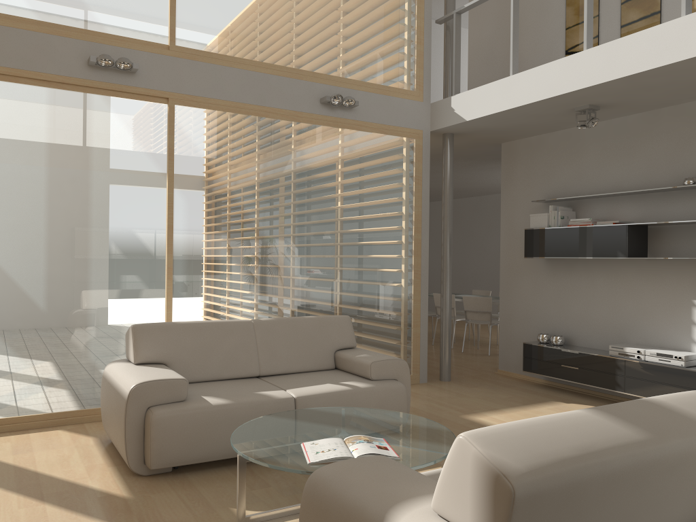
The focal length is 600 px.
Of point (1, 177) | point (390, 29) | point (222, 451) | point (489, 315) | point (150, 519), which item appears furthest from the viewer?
point (489, 315)

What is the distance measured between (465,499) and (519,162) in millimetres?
5746

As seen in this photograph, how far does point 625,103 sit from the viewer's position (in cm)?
525

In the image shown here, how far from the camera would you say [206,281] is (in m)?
5.23

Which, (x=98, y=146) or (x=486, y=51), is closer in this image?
(x=98, y=146)

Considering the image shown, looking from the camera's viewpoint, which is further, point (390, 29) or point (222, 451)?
point (390, 29)

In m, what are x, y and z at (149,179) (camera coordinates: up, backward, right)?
(0.68, -5.01, -1.65)

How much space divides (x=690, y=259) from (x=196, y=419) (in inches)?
164

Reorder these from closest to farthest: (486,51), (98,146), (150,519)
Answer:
1. (150,519)
2. (98,146)
3. (486,51)

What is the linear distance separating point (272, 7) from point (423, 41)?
5.70 feet

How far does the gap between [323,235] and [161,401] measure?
8.51ft

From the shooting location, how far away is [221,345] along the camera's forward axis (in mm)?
4393

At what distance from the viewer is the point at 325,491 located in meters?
2.02

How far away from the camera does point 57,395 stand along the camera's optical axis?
466 cm

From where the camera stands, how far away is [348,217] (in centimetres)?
596

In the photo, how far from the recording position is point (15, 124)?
14.8 ft

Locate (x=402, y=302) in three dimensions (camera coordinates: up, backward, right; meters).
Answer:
(-0.43, -6.30, 0.57)

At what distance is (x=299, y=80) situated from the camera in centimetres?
567

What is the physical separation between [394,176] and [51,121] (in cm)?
320

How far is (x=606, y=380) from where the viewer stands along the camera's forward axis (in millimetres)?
5506

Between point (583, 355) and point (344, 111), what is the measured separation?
3.28 m

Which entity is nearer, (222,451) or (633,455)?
(633,455)

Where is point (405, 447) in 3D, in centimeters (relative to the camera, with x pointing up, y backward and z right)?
(-94, -303, 29)
